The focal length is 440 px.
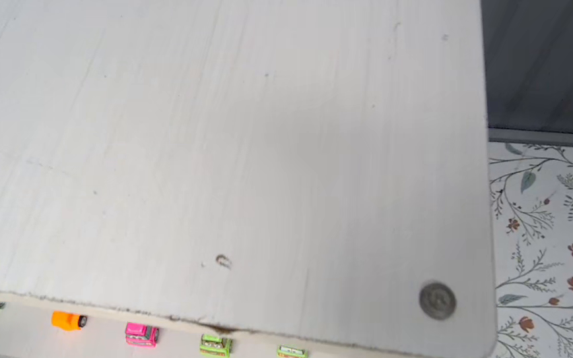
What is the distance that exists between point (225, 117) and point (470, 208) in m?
0.106

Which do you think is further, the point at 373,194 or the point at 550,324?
the point at 550,324

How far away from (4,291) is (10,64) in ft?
0.370

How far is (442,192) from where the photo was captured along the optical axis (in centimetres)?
17.3

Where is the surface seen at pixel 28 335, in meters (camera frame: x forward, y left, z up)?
(0.437, 0.266, -0.152)

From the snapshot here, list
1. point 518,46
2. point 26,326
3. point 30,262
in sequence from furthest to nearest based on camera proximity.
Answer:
point 518,46 → point 26,326 → point 30,262

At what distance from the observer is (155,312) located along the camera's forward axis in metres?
0.156

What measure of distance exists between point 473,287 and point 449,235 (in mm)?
20

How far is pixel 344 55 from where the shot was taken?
0.695 ft

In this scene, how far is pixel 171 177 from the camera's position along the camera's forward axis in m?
0.184

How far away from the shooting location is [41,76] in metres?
0.216

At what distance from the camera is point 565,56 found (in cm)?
52.1

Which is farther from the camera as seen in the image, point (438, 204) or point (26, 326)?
point (26, 326)

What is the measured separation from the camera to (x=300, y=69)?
0.209 meters

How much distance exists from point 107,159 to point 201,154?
40 millimetres

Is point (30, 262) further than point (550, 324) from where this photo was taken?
No

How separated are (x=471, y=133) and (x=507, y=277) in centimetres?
38.6

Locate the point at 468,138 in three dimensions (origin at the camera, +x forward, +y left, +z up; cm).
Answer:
(18.5, -7.4, 1.4)

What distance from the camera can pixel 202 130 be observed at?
0.194 m

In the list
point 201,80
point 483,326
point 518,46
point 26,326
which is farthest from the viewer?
point 518,46

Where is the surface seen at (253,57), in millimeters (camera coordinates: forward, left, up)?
(214, 16, 52)

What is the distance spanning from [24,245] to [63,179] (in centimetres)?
3.0

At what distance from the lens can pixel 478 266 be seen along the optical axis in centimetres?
15.8
